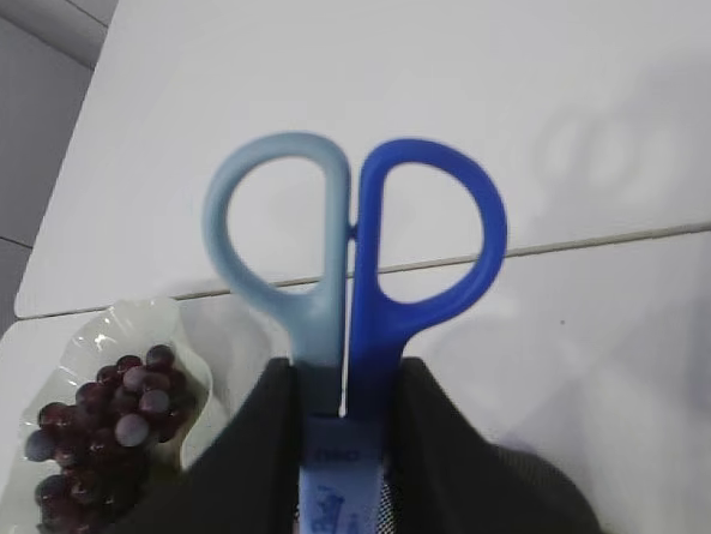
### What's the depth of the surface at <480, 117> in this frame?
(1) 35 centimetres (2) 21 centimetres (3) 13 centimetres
1

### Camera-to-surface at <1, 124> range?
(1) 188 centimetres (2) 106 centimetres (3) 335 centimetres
2

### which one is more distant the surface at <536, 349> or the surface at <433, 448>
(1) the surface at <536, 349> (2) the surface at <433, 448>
1

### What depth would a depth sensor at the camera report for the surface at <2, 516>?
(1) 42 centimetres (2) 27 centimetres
1

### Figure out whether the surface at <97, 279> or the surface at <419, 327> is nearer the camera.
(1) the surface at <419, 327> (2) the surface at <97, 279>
1

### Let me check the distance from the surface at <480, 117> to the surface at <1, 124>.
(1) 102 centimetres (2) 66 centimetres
1

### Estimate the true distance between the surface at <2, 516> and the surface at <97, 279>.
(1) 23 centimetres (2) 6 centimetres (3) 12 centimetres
1

